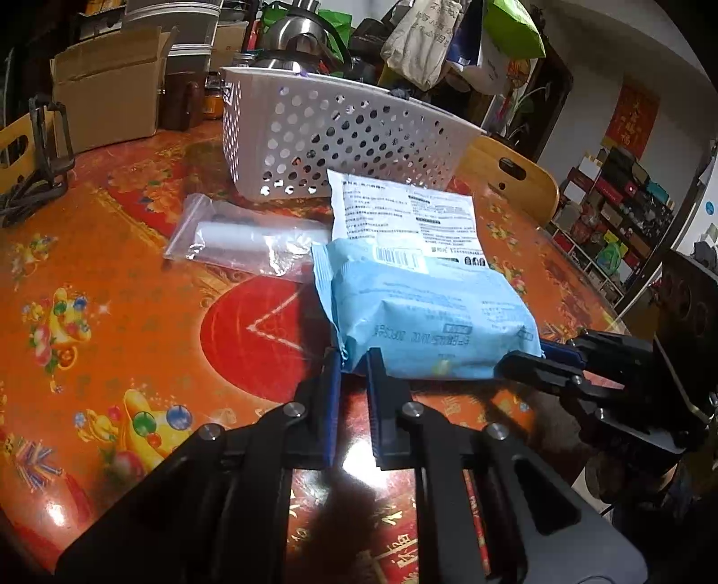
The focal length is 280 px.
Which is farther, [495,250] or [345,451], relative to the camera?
[495,250]

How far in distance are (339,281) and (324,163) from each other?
0.447 ft

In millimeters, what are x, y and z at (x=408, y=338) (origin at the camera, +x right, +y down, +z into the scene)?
(27, 26, 127)

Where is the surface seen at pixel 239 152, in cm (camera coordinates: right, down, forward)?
(-9.4, -11.1, 20.1)

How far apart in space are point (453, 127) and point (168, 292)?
30.5cm

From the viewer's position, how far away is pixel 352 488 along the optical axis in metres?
0.103

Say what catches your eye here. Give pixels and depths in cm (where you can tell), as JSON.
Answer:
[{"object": "black stand", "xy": [49, 148]}, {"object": "white perforated basket", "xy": [340, 139], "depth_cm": 21.3}, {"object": "clear zip bag", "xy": [242, 242]}, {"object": "kettle", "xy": [300, 40]}, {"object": "soft light-blue pack", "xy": [426, 306], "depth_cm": 13.0}, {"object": "white printed pouch", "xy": [404, 215], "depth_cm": 22.3}]

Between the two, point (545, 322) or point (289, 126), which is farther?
point (545, 322)

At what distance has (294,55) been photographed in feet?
1.157

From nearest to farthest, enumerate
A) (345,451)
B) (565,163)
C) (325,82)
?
(345,451) → (325,82) → (565,163)

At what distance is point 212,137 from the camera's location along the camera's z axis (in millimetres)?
358

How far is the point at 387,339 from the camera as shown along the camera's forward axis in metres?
0.125

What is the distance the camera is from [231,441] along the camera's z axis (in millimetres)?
65

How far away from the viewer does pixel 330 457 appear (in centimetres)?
6.5

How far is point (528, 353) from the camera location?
139mm

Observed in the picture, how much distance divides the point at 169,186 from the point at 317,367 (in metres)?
0.245

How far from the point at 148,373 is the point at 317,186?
8.20 inches

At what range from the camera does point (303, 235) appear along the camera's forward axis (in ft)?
0.664
